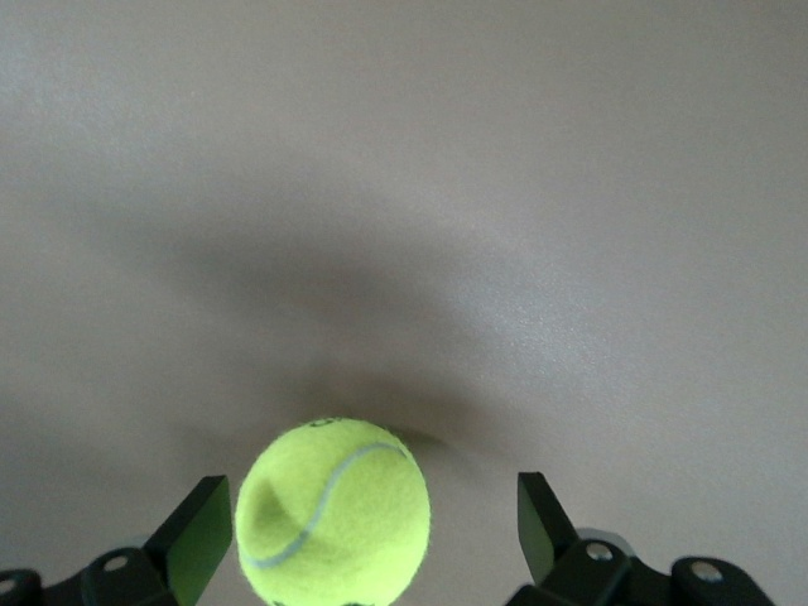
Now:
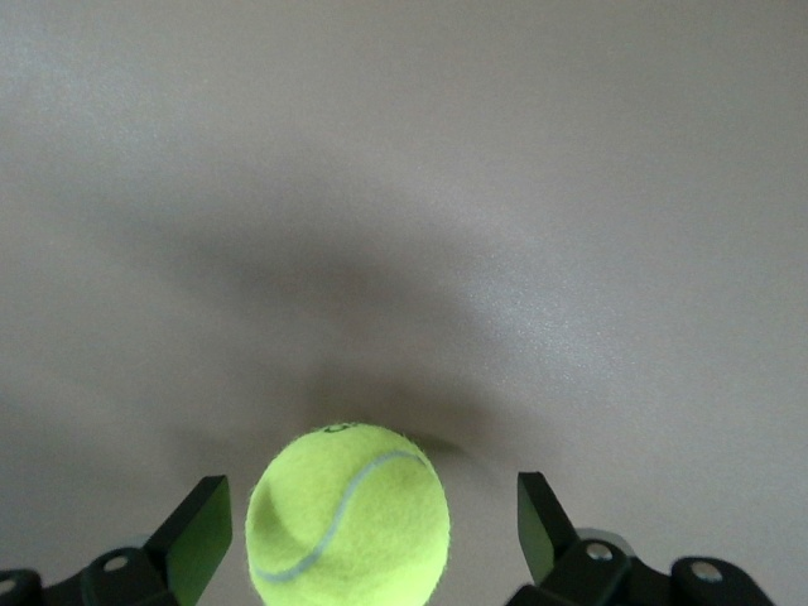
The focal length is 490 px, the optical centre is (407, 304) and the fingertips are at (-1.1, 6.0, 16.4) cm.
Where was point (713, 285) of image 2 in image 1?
[681, 282]
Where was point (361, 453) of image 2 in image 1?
[344, 445]
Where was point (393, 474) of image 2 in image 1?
[374, 464]
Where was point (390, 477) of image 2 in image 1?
[371, 467]
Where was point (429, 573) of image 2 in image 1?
[410, 557]
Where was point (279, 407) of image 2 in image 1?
[269, 404]
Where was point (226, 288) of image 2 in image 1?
[216, 290]
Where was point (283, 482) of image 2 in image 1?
[270, 474]
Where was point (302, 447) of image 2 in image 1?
[288, 441]
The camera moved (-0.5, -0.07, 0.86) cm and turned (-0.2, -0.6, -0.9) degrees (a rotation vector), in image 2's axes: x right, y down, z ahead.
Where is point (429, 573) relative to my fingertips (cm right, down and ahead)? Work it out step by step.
In image 1: (410, 557)
Lens distortion: small
Corrected for the turn = (410, 557) rotated by (0.2, 0.6, 0.9) degrees = (411, 555)
Parallax in x = 411 - 429 = -18 px
Pixels from centre = 411 - 407 = 4 px
Depth = (focal length * move right - pixels from centre * move ahead) / parallax = (490 * (-0.5) - 4 * 0.86) / (-18) = (-245 - 3.44) / (-18) = -248.44 / (-18) = 13.8 cm
Right of the camera = (x - centre x) * depth / focal length = (429 - 407) * 13.8 / 490 = 0.6 cm
Down from the camera = (y - centre y) * depth / focal length = (573 - 304) * 13.8 / 490 = 7.6 cm
From the fingertips = (right, down, depth) - fingertips = (0.6, 7.6, 13.8) - (-1.1, 6.0, 16.4) = (1.7, 1.6, -2.6) cm
If I closed now, would that point be between the fingertips? maybe
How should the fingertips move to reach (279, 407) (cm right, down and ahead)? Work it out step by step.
In image 1: (269, 404)
Lens distortion: small
Corrected for the turn = (269, 404) rotated by (0.2, 0.6, 0.9) degrees = (273, 400)
Parallax in y = 400 - 407 = -7 px, too small to triangulate
Depth by eye ≈ 18.9 cm
Right of the camera = (x - centre x) * depth / focal length = (279 - 407) * 18.9 / 490 = -4.9 cm
Down from the camera = (y - centre y) * depth / focal length = (407 - 304) * 18.9 / 490 = 4.0 cm
From the fingertips = (right, down, depth) - fingertips = (-4.9, 4.0, 18.9) - (-1.1, 6.0, 16.4) = (-3.8, -2.0, 2.5) cm
If I closed now, would that point be between the fingertips? no
